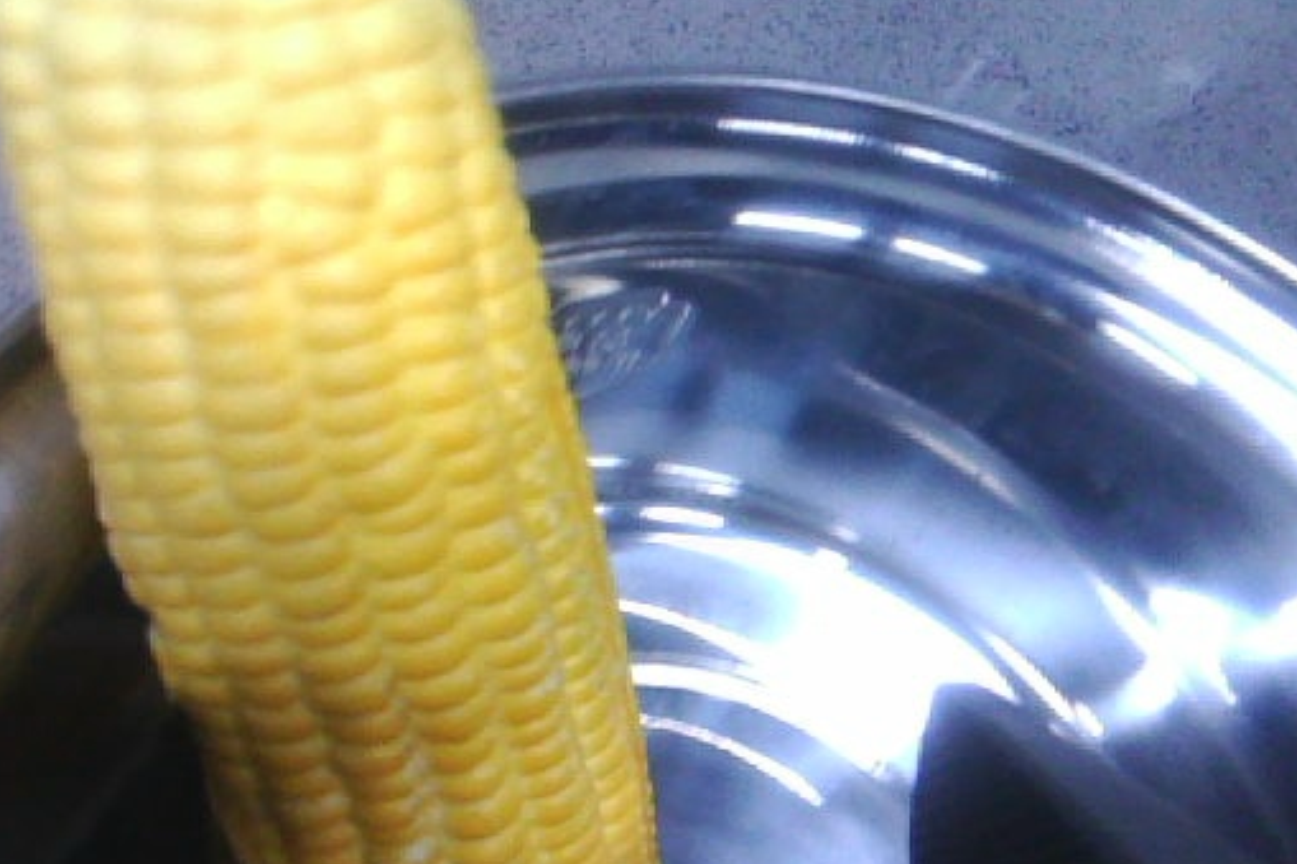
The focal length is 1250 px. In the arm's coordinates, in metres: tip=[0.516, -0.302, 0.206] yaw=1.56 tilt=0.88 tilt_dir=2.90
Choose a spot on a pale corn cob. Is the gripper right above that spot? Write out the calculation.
Pale corn cob: pixel (271, 207)
Where the gripper would land: (558, 771)
Error right in the picture ~ -0.034 m
Error up in the picture ~ 0.029 m
Picture right, in the arm's axes = (cos(yaw), sin(yaw)) = (cos(1.56), sin(1.56)) = (0.011, 1.000)
Picture up, in the arm's axes = (-sin(yaw), cos(yaw)) = (-1.000, 0.011)
Move = error right * picture right + error up * picture up = -0.034 * (0.011, 1.000) + 0.029 * (-1.000, 0.011) = (-0.029, -0.034) m
New position = tip + move = (0.516, -0.302) + (-0.029, -0.034) = (0.487, -0.336) m
Length of the move = sqrt((-0.029)**2 + (-0.034)**2) = 0.045 m
Lined up (within 0.02 m)? 0.045 >= 0.02, so no
